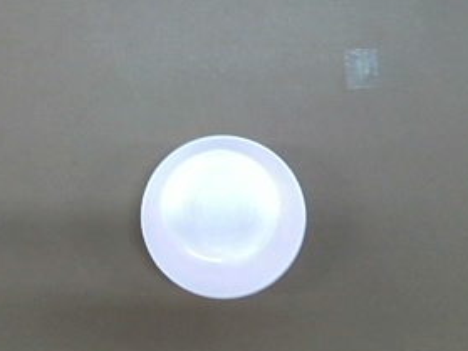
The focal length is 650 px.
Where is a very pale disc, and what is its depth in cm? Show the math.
Position in the image: (225, 215)
Endpoints: (141, 217), (306, 217)
Size in pixels = 306 − 141 = 165 px
Actual size ≈ 12.2 cm
Distance = focal length × actual size / size in pixels = 650 × 12.2 / 165 = 48.1 cm
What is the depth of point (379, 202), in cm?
50.9
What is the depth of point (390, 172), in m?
0.507
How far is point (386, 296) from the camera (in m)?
0.512
